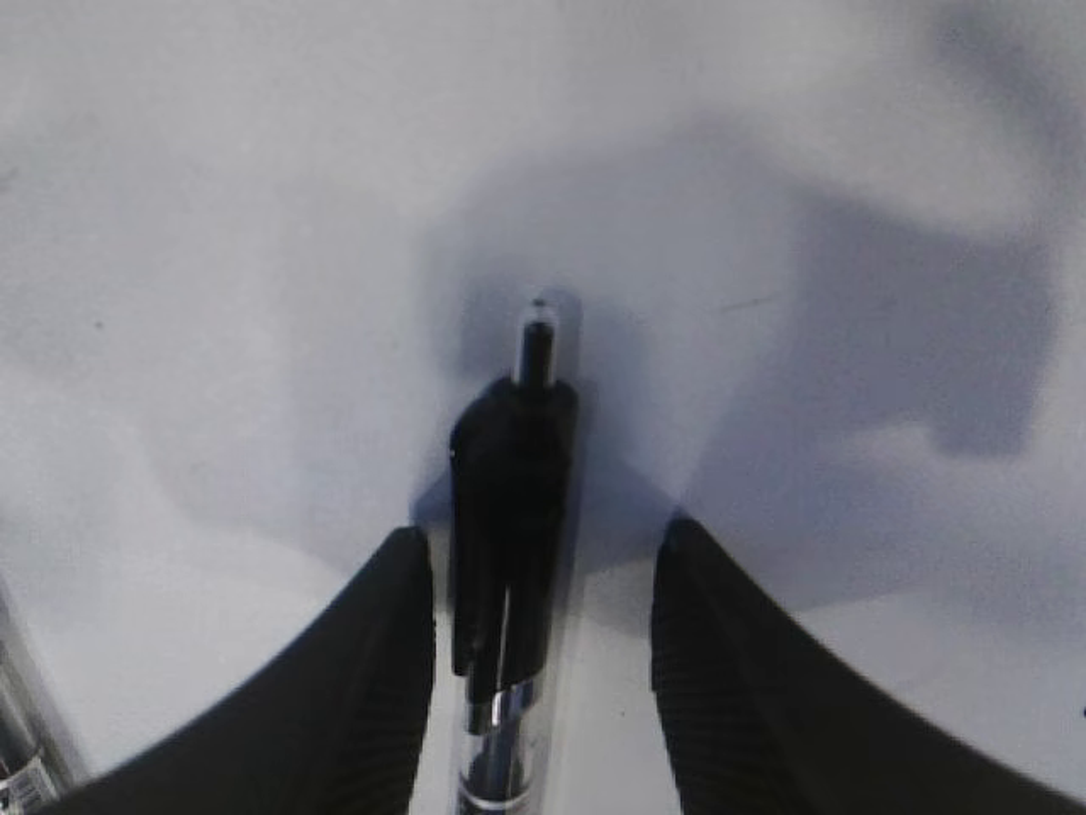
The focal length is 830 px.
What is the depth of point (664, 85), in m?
0.093
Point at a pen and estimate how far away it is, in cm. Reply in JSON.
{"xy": [511, 445], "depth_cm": 10.1}
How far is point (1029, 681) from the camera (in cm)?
12.0
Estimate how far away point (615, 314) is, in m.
0.104
